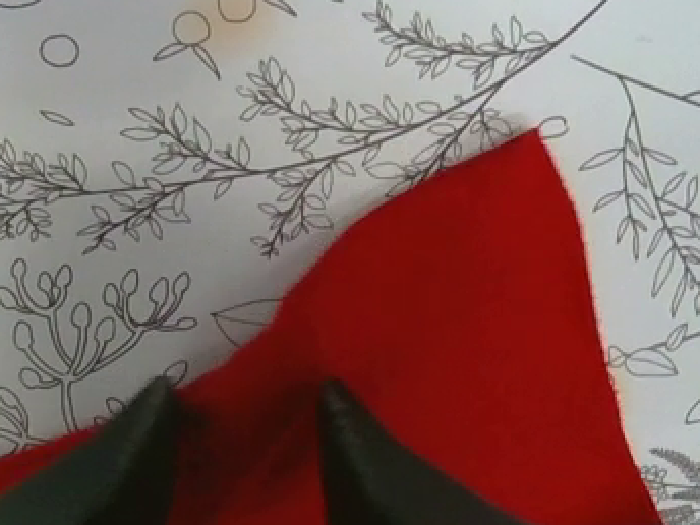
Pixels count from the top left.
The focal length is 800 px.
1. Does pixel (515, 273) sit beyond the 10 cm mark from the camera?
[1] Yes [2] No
[1] Yes
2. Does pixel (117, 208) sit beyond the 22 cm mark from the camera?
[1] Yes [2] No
[2] No
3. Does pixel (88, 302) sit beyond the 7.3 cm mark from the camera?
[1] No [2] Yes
[2] Yes
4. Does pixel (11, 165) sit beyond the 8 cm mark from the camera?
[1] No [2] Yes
[2] Yes
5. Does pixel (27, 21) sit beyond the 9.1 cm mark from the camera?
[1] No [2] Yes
[2] Yes
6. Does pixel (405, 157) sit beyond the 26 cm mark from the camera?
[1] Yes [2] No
[2] No
